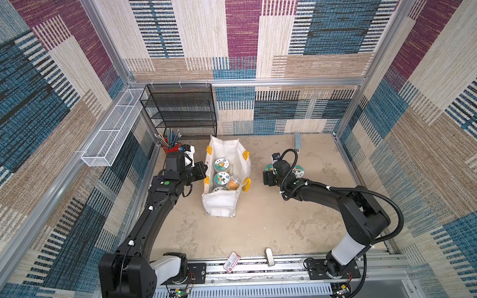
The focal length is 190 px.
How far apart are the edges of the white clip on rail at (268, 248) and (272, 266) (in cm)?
6.8
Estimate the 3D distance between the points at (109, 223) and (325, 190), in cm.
87.6
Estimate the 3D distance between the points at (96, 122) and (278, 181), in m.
0.772
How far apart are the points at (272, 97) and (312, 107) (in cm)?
25.9
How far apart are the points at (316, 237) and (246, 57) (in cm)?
87.7
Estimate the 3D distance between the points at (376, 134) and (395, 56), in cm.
34.0
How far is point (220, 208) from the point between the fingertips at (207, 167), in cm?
22.0
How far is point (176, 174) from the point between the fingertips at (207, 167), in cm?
22.0
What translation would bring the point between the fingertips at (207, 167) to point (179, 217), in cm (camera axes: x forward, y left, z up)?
9.0, 14.7, -24.9
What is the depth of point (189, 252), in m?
0.805
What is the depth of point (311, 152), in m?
1.146
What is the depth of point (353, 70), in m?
0.941
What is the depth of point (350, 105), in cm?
107.2
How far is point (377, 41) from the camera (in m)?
0.835
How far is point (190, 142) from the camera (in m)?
1.207
